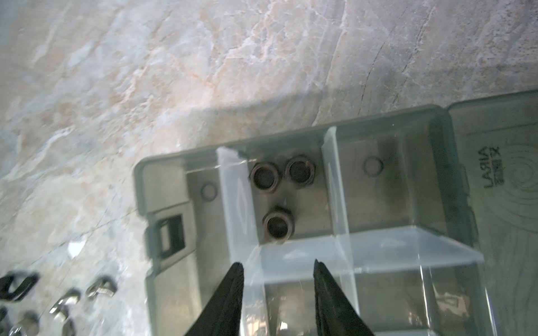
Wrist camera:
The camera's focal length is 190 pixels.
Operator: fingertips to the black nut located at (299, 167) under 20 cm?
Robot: Yes.
